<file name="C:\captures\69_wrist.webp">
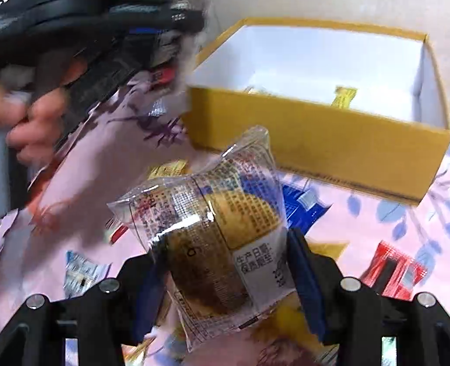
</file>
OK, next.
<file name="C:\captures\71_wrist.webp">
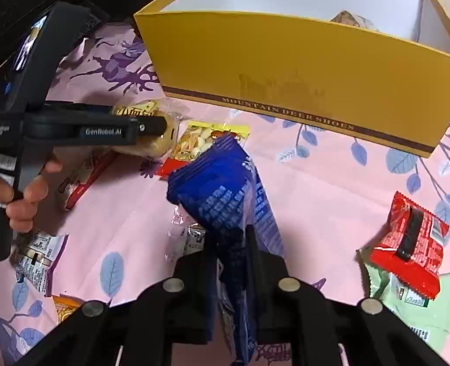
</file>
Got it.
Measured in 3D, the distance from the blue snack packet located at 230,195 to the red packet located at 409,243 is 144 mm.
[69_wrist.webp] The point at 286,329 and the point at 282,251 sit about 131 mm from each other.
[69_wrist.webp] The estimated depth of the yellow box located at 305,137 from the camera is 265 mm.
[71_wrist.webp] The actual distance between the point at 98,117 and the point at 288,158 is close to 170 mm.
